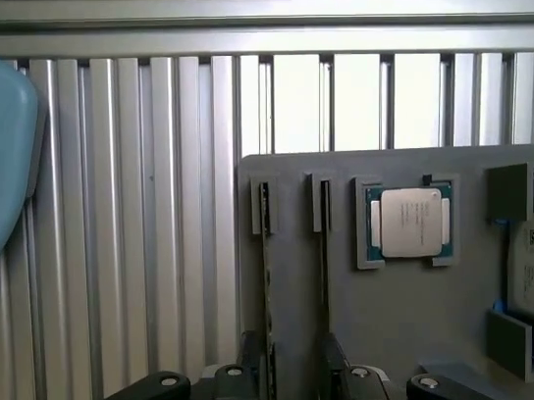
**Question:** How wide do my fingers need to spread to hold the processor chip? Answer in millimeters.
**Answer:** 38mm.

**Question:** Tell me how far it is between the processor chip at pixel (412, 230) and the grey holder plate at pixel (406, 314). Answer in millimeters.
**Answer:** 58mm.

